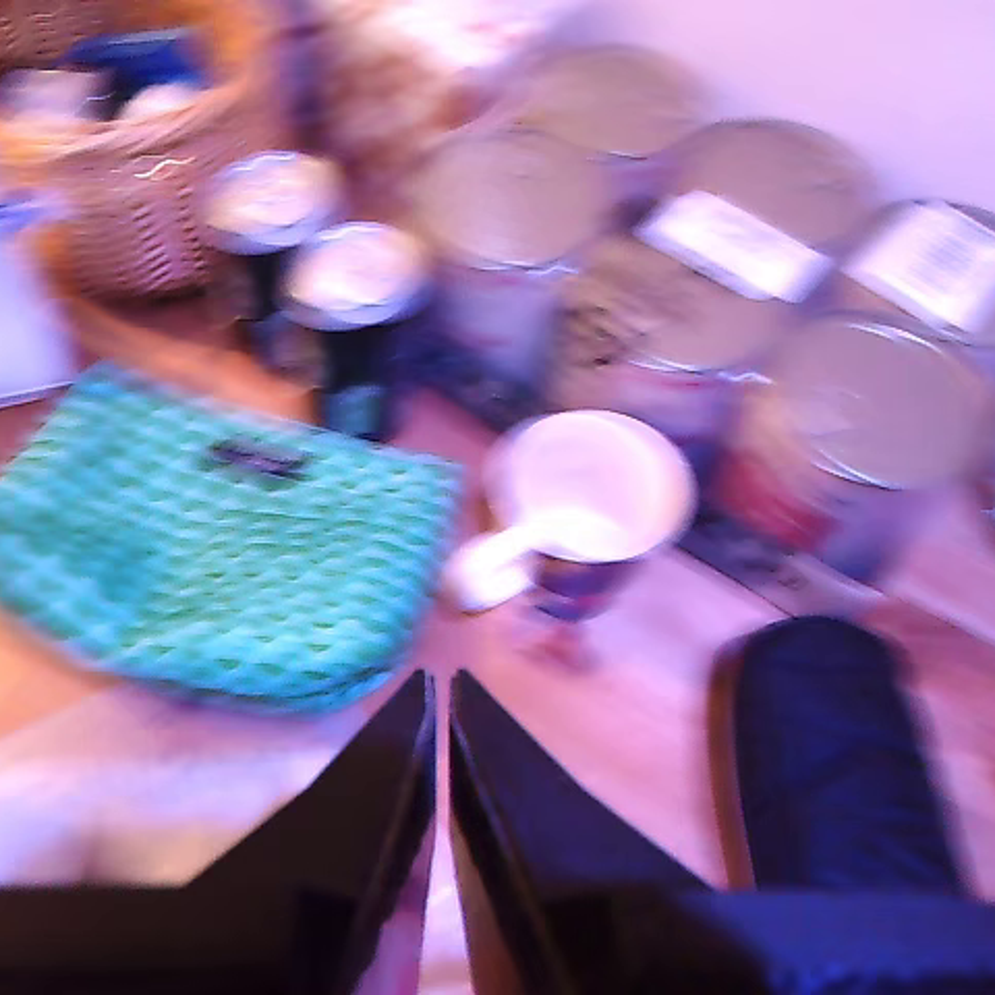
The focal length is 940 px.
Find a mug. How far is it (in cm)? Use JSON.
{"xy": [589, 488], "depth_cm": 43.2}
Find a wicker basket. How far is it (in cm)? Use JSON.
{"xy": [129, 177], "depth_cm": 49.0}
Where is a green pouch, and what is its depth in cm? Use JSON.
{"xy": [212, 550], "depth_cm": 46.6}
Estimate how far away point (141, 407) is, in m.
0.508
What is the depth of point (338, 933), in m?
0.067
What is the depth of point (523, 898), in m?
0.079
